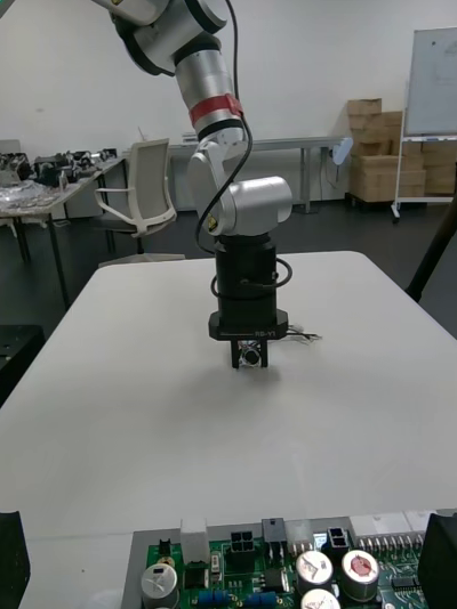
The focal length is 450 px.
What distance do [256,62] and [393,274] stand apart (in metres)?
2.969

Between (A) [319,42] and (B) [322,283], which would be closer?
(B) [322,283]

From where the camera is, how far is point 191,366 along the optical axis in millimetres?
708

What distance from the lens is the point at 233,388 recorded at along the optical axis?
64.7cm

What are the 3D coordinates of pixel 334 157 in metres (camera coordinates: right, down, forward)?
(1.155, -1.605, 4.909)

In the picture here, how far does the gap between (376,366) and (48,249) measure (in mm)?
3908

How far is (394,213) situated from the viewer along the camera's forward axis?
4468 millimetres

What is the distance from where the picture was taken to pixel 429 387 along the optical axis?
2.044 feet

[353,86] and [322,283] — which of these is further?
[353,86]

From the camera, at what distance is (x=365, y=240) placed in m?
3.853

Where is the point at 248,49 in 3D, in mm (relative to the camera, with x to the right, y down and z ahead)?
(208, -2648, 4646)

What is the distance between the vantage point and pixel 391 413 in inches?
22.56

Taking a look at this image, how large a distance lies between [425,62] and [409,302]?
12.313ft

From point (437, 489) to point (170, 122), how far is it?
502.6cm

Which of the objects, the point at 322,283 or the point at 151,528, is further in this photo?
the point at 322,283

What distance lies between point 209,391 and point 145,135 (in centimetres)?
482.9

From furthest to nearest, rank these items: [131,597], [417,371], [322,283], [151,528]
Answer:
[322,283], [417,371], [151,528], [131,597]

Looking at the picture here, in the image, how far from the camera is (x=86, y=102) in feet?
15.772

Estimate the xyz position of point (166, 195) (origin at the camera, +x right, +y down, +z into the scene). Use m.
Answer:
(-0.432, -0.759, 3.132)

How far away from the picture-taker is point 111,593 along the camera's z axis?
10.38 inches

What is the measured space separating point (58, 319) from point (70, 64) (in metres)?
3.376

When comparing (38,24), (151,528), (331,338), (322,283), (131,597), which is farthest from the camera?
(38,24)

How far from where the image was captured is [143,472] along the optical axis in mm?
498
